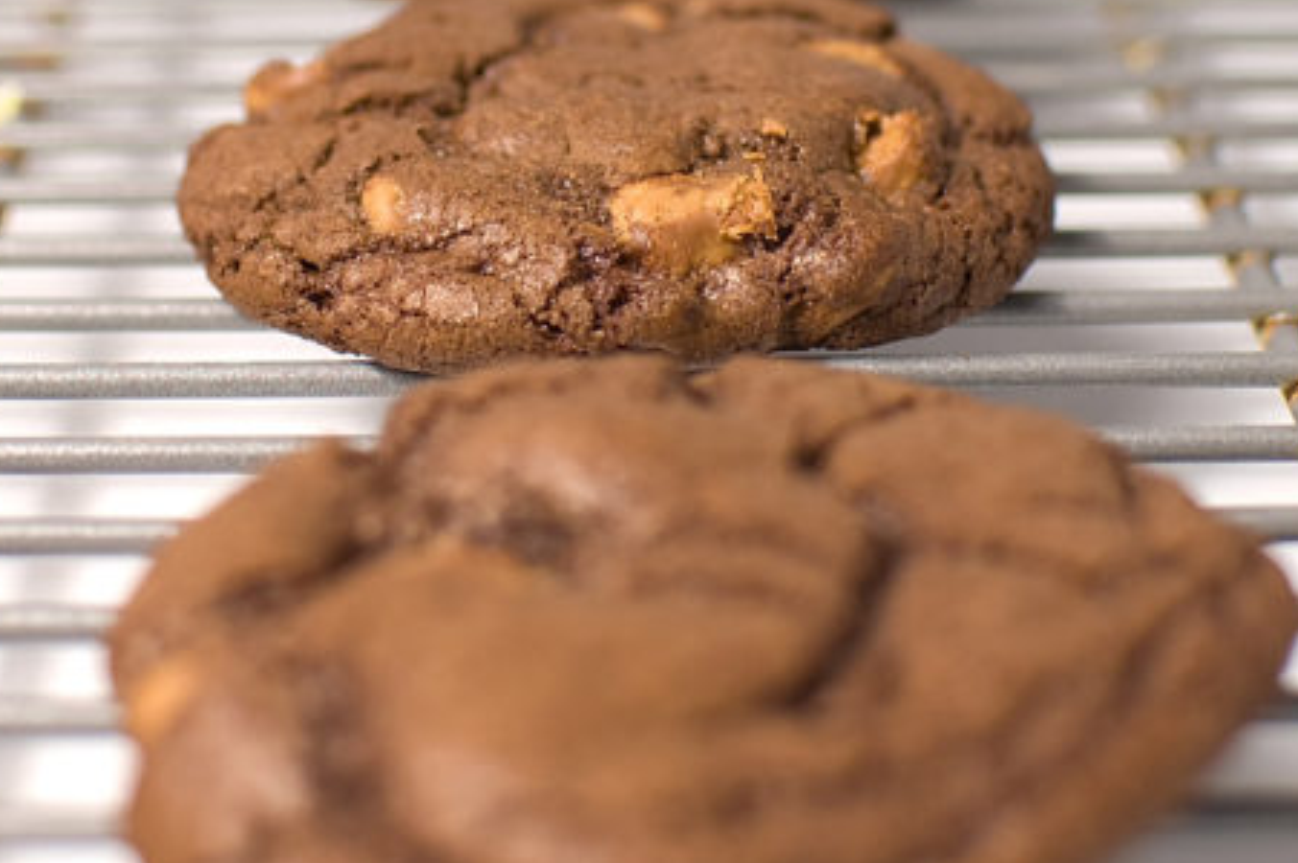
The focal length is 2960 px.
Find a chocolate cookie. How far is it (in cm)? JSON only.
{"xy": [620, 176], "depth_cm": 24.3}
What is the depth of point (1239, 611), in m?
0.203
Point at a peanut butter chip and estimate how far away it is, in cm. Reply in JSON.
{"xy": [692, 217], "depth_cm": 23.9}
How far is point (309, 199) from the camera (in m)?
0.246
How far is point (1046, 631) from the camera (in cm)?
19.7
